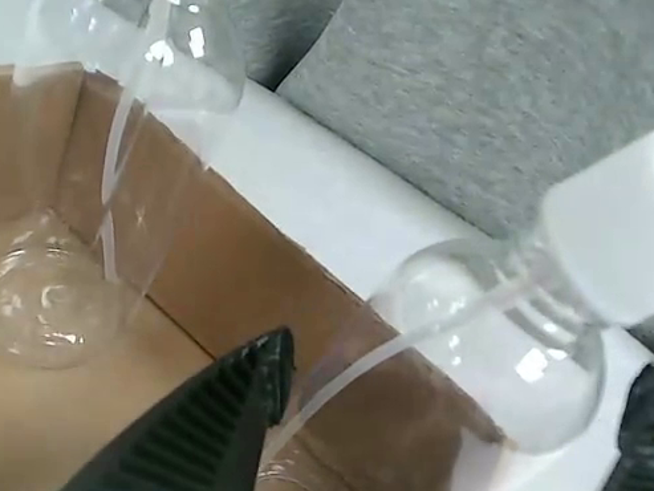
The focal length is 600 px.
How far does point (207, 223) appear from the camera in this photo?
6.83 inches

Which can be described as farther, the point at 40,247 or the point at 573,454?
the point at 573,454

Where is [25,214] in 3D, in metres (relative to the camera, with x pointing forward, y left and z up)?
(0.183, 0.091, 0.009)

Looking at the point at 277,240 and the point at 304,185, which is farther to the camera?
the point at 304,185

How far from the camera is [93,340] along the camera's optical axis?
171 mm

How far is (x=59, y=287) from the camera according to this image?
0.572 feet

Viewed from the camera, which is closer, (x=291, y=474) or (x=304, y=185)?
(x=291, y=474)

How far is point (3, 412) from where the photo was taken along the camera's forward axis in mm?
146

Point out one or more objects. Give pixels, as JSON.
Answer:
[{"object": "capped bottle", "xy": [502, 356]}]

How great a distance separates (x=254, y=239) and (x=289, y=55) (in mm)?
170

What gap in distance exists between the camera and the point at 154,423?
0.095m

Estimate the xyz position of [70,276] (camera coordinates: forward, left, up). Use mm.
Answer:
(178, 75, -9)

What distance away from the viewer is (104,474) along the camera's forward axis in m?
0.084

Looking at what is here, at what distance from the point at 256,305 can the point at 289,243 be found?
0.025m

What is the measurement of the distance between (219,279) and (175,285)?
1.7 cm

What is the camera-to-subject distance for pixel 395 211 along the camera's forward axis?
312 millimetres

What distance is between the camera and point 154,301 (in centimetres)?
19.4

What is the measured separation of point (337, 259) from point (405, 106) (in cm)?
8.5
